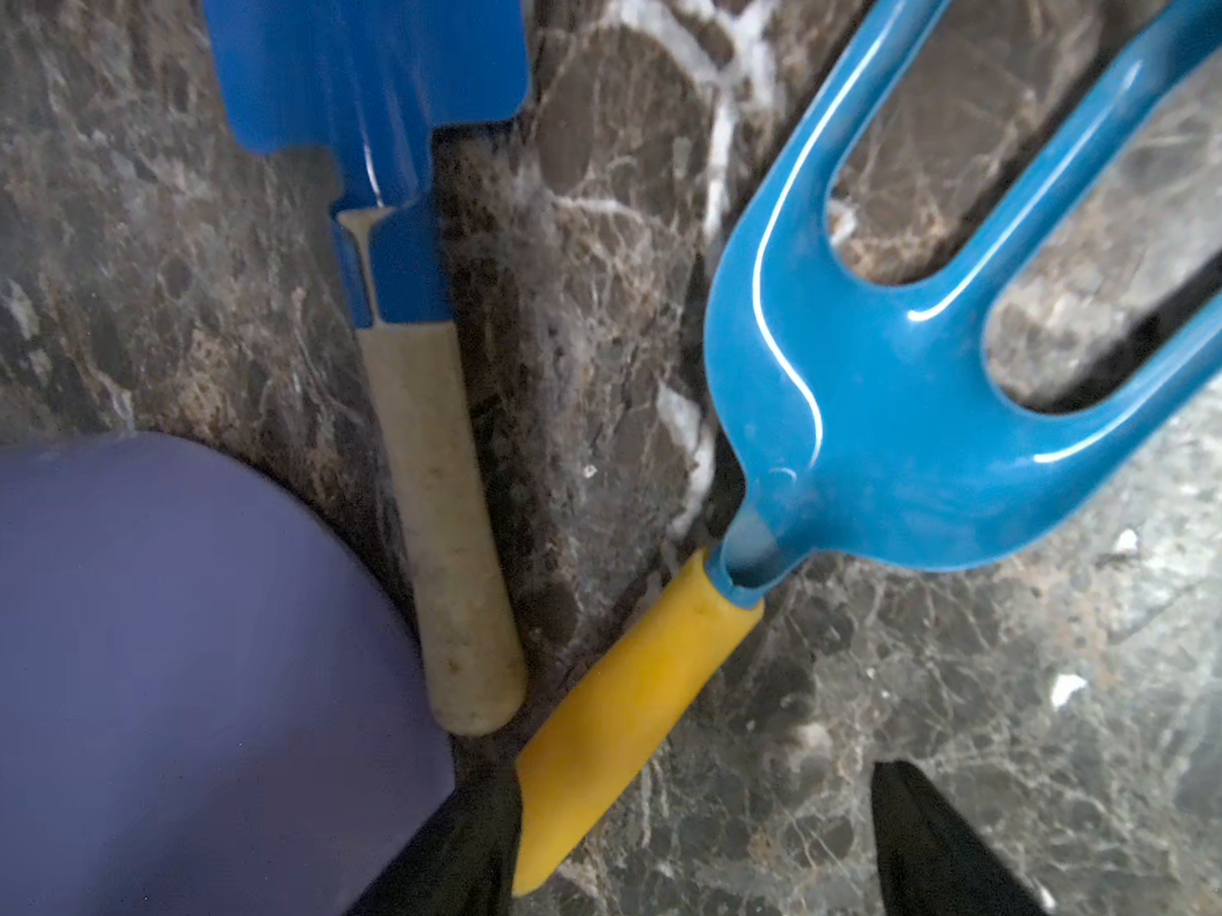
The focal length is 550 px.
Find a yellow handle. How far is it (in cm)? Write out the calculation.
Location: (600, 738)
Endpoints: (571, 692), (649, 757)
Span in the image = sqrt((649 - 571)**2 + (757 - 692)**2) = 102 px
Real span ~ 2.1 cm
Depth = focal length * real span / span in the image = 550 * 2.1 / 102 = 11.3 cm
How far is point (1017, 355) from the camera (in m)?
0.092
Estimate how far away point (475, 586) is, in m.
0.119
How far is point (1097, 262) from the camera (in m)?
0.086
